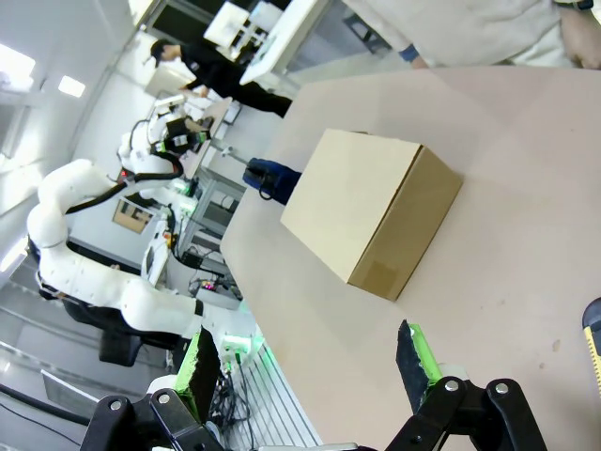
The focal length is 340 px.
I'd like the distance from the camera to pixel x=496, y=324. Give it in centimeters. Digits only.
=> 29.9
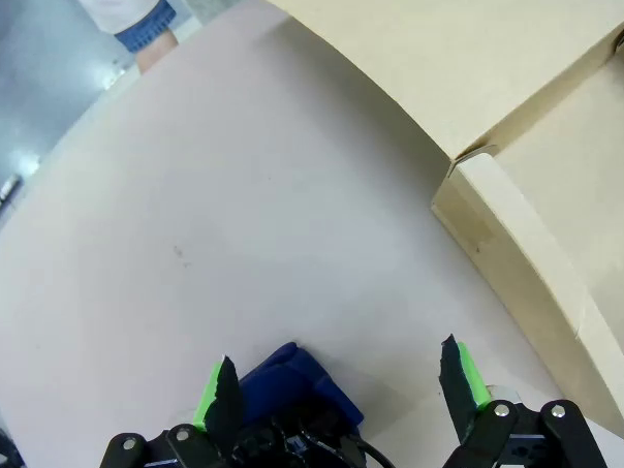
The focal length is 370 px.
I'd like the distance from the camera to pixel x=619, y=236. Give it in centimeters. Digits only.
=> 21.5
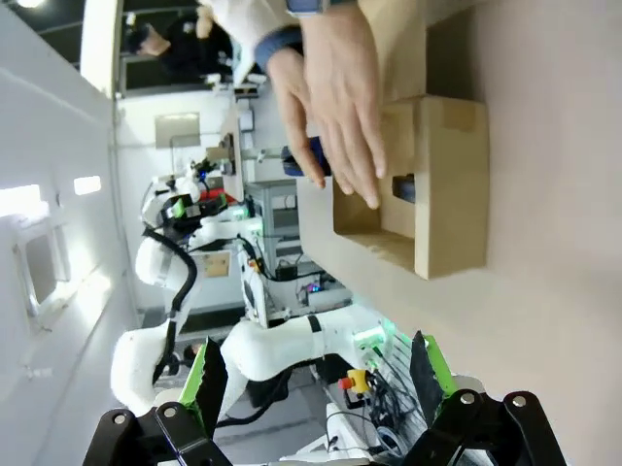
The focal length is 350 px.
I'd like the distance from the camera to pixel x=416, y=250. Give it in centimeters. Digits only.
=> 34.6
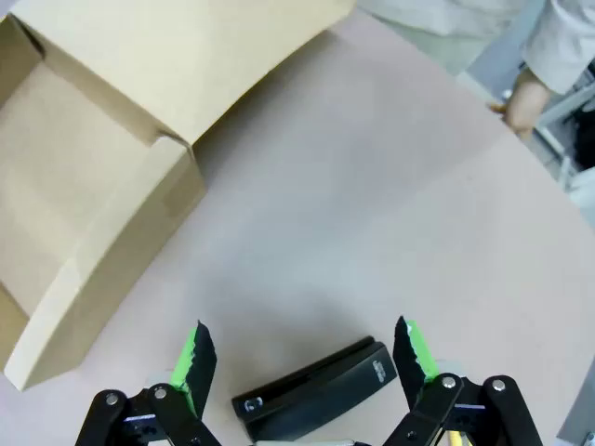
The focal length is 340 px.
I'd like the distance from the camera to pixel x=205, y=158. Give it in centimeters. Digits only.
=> 25.8
